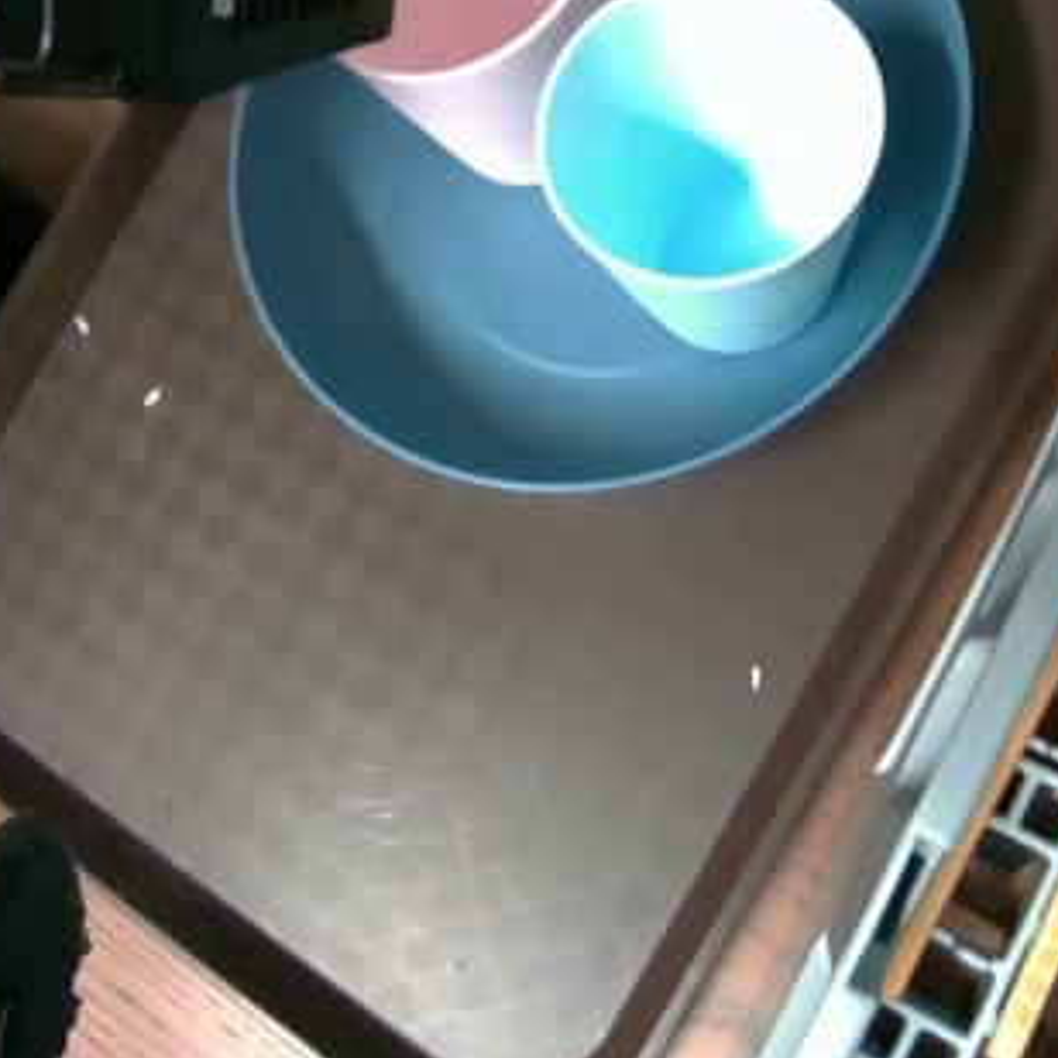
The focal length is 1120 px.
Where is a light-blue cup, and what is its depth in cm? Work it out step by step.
Pixel: (716, 101)
Endpoints: (608, 265), (846, 18)
Apparent size = √((846 - 608)² + (265 - 18)²) = 343 px
Real size ≈ 8.1 cm
Depth = focal length · real size / apparent size = 1120 · 8.1 / 343 = 26.4 cm
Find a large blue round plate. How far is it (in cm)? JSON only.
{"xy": [462, 334], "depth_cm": 34.1}
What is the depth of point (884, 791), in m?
0.252
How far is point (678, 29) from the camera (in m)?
0.261
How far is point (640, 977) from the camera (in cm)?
29.8
